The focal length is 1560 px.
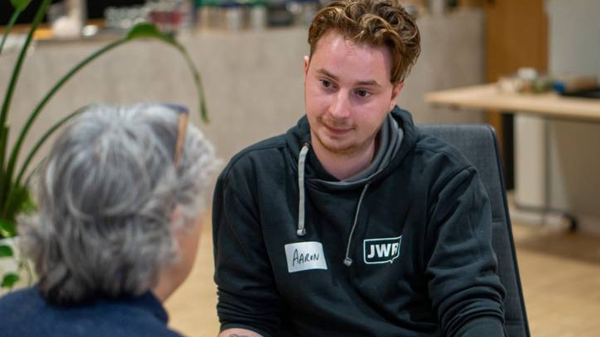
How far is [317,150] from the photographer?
3070 mm

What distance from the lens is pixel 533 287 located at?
6469 mm

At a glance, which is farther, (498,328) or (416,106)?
(416,106)

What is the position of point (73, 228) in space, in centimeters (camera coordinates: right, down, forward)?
(-27, 7, 189)

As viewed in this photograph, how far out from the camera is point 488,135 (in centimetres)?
335

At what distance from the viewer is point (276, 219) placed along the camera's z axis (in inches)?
119

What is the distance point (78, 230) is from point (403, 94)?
7.90 metres

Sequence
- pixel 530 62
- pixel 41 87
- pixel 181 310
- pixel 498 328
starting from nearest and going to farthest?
pixel 498 328
pixel 181 310
pixel 41 87
pixel 530 62

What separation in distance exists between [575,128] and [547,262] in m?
1.11

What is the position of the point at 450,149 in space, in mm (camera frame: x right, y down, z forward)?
(295, -37, 3072)

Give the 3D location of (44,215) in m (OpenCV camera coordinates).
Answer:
(-0.32, 0.06, 1.93)

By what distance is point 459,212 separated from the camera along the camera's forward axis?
295cm

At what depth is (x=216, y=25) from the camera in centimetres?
907

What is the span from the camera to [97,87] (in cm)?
825

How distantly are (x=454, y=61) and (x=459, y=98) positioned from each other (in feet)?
8.67

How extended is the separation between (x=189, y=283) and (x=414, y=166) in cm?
386

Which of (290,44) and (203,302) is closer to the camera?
(203,302)

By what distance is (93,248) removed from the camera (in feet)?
6.19

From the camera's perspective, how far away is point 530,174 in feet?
26.7

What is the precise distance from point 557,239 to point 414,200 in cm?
478

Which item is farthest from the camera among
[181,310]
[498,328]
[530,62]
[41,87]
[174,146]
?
[530,62]

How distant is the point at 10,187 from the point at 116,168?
2.73 meters

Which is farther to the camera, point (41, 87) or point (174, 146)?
point (41, 87)
